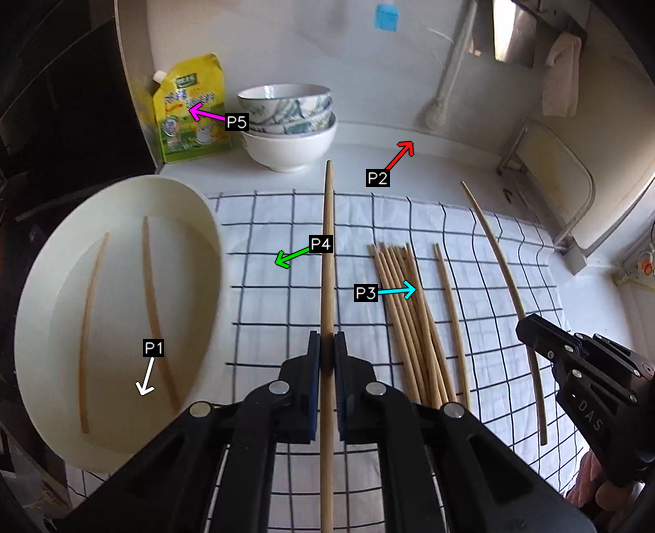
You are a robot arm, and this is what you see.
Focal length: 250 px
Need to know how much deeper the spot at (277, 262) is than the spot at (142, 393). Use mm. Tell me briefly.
109 mm behind.
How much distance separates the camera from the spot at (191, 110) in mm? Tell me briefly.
Roughly 304 mm from the viewpoint.
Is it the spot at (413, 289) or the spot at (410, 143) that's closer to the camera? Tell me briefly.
Looks like the spot at (413, 289).
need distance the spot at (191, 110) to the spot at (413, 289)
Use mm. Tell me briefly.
Just about 415 mm.
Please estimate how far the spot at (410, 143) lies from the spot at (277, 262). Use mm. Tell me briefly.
334 mm
